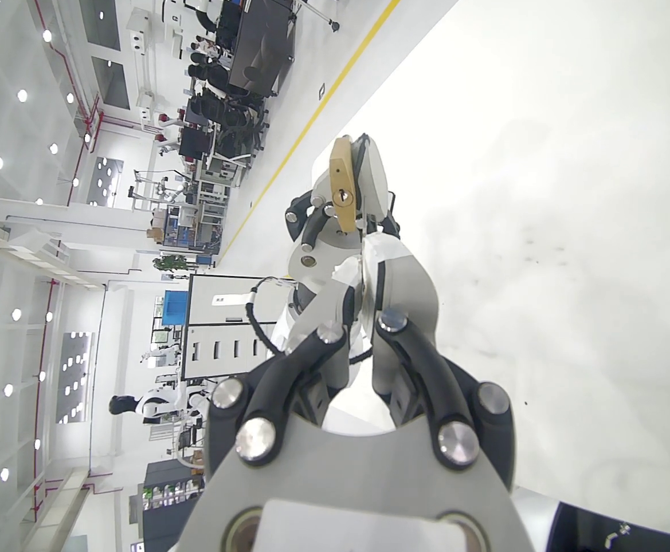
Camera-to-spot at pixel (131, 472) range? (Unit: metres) ~5.15 meters
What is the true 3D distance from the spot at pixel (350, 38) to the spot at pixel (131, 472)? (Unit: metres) ~7.44 meters
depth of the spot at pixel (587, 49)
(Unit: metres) ~0.20 meters
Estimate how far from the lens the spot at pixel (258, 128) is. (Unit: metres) ~4.12 meters
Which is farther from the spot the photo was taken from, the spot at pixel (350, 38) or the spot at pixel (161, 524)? The spot at pixel (161, 524)
